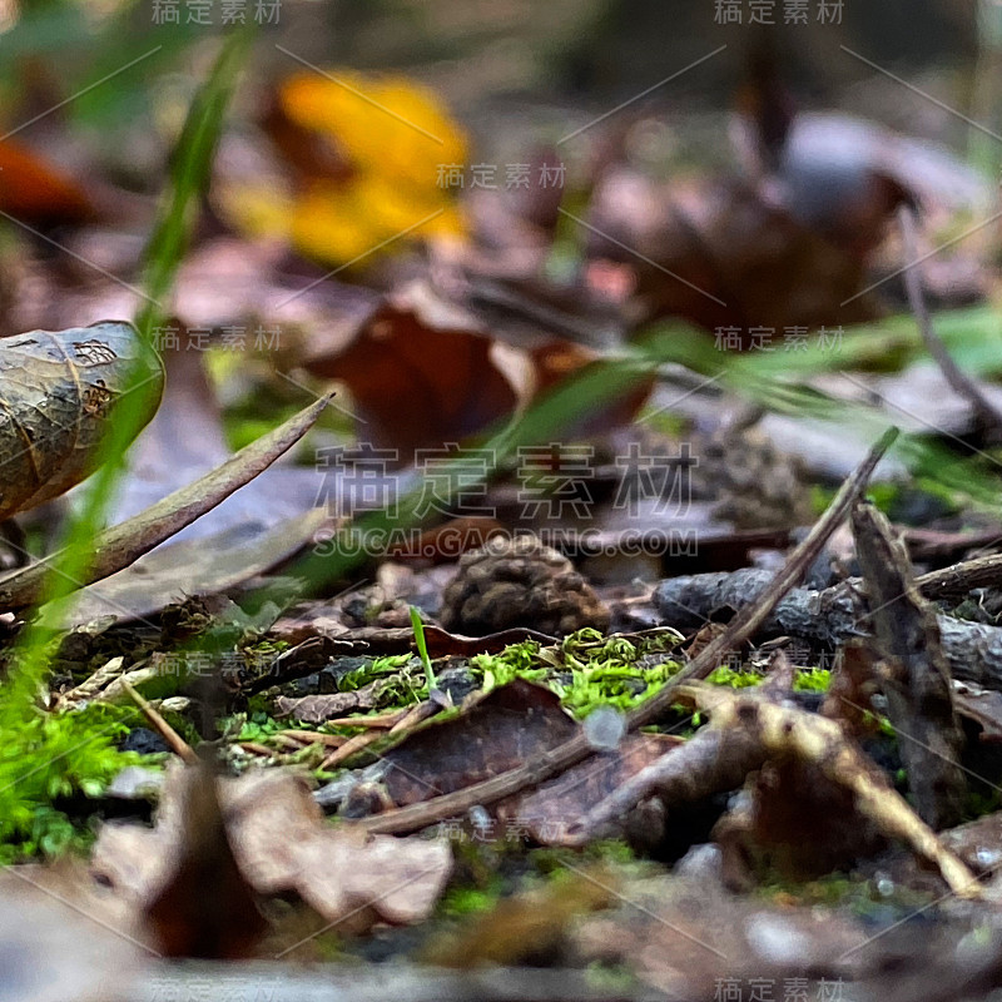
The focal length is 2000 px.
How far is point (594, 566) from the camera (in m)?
0.380
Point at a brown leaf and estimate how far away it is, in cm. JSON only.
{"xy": [284, 854], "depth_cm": 24.5}
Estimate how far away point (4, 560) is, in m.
0.347
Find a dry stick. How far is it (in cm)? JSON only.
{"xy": [655, 703], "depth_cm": 27.2}
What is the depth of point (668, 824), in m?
0.255
